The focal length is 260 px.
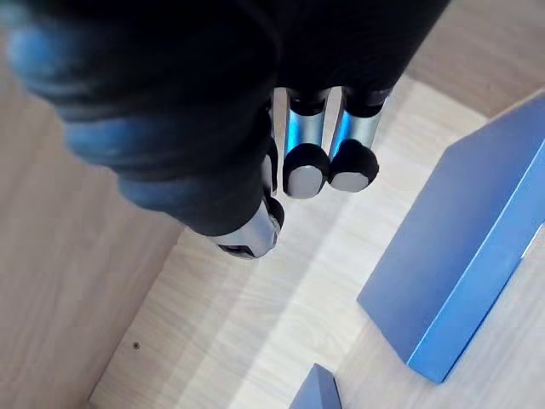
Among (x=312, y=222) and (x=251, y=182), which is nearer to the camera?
(x=251, y=182)

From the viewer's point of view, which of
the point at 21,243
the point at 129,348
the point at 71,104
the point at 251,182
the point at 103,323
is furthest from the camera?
the point at 129,348

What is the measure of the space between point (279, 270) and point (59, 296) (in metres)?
0.30

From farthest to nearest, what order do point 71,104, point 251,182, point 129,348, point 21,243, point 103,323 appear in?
point 129,348, point 103,323, point 21,243, point 251,182, point 71,104

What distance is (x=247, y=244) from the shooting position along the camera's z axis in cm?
9.3

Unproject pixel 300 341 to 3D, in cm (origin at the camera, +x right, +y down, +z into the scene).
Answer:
(6.2, 21.5, 43.8)

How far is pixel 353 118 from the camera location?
0.409 feet

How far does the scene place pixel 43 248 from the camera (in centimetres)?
23.4

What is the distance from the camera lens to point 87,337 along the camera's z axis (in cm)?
36.2

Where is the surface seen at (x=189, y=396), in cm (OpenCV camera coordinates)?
(-12.8, 31.6, 44.7)

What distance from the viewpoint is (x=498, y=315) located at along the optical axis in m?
0.19

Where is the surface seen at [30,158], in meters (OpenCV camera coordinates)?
(-0.173, -0.042, 0.190)

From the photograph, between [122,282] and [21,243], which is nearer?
[21,243]

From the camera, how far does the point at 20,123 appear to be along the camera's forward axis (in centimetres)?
17.4

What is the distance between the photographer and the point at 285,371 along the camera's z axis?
43.6cm

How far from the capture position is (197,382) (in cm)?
44.8

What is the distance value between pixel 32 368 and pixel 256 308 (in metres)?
0.30

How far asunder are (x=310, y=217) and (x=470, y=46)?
1.044ft

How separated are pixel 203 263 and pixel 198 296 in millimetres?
58

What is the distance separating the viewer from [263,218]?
90mm

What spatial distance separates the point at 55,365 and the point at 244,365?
0.27 m

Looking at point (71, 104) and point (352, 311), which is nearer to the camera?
point (71, 104)

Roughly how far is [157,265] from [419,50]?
534 mm
